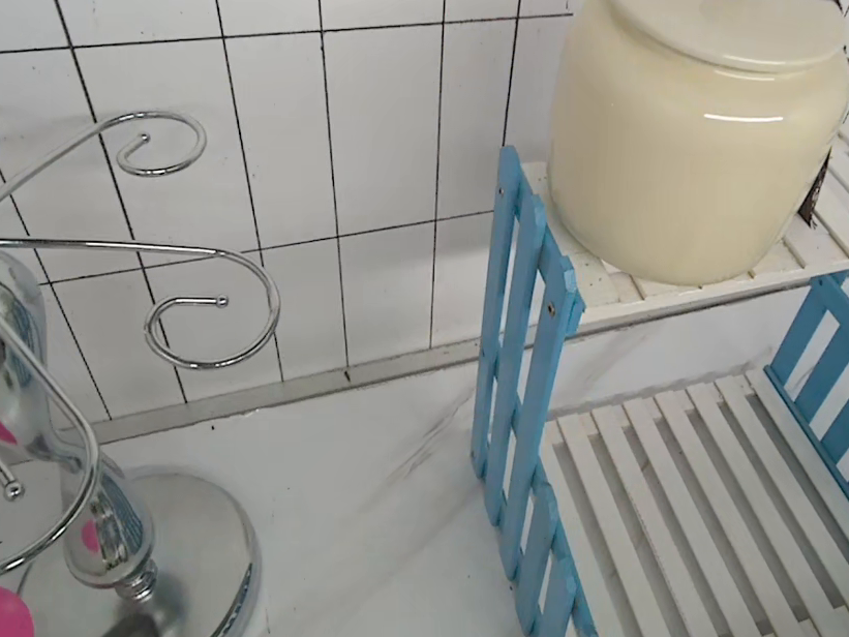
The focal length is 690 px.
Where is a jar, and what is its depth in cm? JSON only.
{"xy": [704, 78], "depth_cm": 25.9}
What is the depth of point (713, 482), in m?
0.55
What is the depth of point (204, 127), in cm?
44.4
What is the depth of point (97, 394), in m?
0.55
